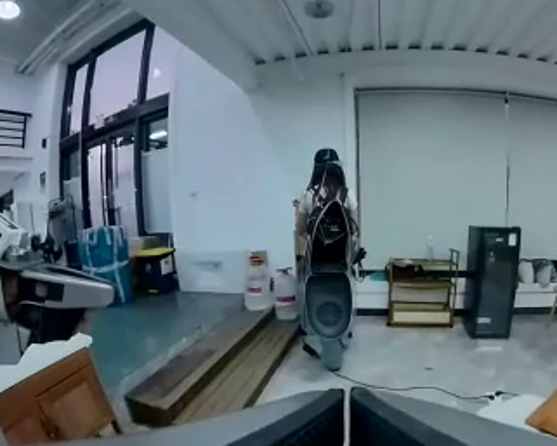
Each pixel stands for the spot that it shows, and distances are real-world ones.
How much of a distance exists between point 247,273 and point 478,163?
2.84 meters

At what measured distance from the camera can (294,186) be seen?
3053 mm

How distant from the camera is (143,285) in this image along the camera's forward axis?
11.151ft

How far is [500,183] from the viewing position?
2276 mm

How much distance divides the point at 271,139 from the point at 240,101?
0.68 metres

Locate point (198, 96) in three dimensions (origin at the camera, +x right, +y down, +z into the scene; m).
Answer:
(-1.106, -1.688, 3.537)

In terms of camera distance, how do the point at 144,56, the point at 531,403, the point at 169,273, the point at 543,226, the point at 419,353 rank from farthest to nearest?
the point at 144,56 > the point at 169,273 > the point at 543,226 > the point at 419,353 > the point at 531,403

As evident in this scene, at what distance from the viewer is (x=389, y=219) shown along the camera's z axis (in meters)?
2.75

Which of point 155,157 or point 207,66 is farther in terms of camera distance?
point 155,157

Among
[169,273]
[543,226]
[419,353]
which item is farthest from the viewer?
[169,273]

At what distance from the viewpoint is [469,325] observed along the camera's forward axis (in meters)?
1.96

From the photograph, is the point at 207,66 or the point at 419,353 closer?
the point at 419,353

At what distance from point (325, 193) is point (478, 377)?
1735mm

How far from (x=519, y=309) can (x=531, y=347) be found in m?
0.84

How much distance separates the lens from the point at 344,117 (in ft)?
9.28

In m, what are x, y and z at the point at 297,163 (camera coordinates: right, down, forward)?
(0.203, -0.675, 3.040)

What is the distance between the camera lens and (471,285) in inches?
78.75

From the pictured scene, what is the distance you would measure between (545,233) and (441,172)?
1480 mm

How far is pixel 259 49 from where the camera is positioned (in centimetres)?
276.0

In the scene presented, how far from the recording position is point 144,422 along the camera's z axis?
4.420 ft

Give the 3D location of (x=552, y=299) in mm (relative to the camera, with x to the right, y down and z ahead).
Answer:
(3038, 763, 1846)

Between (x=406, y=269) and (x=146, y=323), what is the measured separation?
2717 millimetres

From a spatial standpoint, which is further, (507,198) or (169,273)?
(169,273)
